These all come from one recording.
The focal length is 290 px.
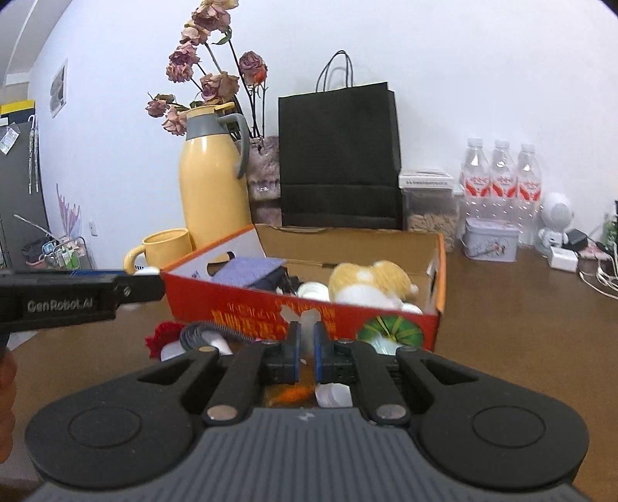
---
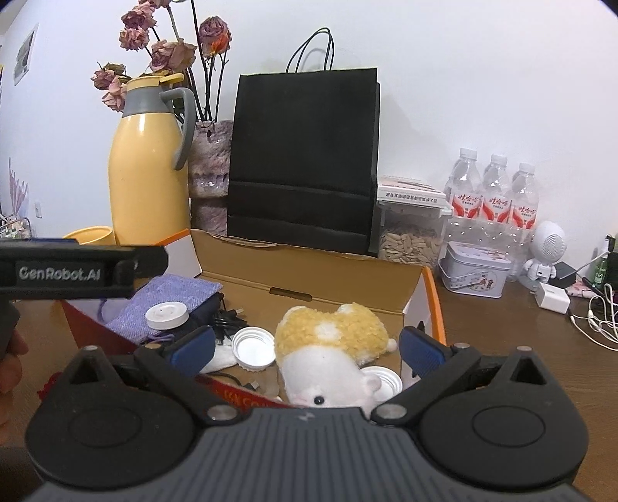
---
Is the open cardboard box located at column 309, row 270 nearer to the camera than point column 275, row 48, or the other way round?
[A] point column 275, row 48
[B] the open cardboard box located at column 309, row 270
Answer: B
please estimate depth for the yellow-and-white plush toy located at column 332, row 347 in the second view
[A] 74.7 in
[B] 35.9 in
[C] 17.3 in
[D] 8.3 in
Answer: D
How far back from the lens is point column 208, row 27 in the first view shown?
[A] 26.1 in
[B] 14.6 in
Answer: B
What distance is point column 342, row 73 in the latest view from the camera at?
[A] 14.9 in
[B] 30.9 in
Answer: A
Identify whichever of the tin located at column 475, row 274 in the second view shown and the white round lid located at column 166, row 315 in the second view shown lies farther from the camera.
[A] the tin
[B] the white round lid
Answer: A
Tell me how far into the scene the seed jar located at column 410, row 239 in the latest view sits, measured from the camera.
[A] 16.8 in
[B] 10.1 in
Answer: A
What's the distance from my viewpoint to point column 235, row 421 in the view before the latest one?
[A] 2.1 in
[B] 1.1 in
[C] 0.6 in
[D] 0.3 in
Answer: A
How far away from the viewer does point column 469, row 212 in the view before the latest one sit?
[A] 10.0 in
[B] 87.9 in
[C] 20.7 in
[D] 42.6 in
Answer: C
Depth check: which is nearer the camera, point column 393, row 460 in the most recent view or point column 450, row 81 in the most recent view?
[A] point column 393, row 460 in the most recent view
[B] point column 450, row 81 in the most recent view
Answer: A
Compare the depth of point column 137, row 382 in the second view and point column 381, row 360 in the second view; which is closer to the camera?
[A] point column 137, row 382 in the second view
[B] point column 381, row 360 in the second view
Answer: A
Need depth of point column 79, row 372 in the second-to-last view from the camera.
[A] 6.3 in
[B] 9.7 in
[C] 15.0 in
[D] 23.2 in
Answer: B
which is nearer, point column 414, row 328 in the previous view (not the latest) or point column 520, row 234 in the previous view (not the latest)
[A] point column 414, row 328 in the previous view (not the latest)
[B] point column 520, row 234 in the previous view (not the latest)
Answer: A
